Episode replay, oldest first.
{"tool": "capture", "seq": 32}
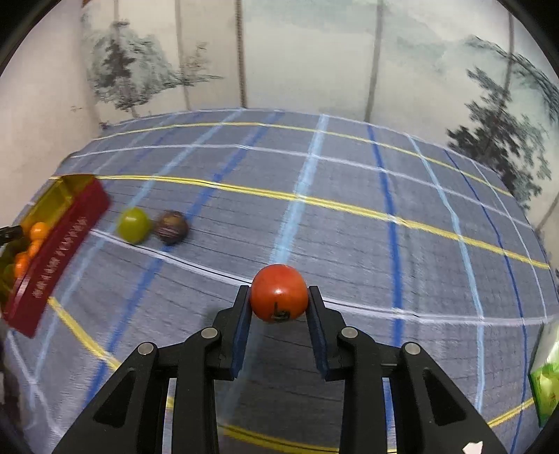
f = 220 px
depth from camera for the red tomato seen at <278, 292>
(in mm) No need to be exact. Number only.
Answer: 100
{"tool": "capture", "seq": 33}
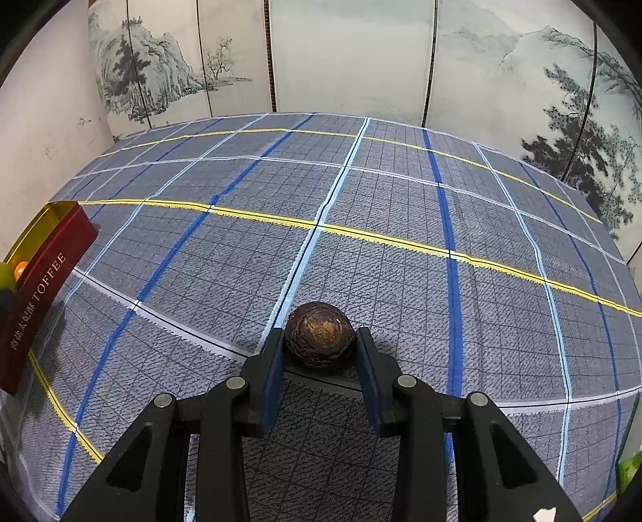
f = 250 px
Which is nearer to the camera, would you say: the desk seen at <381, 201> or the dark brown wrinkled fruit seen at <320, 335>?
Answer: dark brown wrinkled fruit
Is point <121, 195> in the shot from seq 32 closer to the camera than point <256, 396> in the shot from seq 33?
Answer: no
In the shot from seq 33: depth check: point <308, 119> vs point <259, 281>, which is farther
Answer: point <308, 119>
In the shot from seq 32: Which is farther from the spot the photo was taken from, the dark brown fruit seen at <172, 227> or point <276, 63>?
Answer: point <276, 63>
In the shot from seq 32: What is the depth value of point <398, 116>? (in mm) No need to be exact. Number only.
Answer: 605
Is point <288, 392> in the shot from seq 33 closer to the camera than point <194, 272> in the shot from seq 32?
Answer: yes
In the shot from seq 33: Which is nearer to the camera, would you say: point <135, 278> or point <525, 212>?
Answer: point <135, 278>
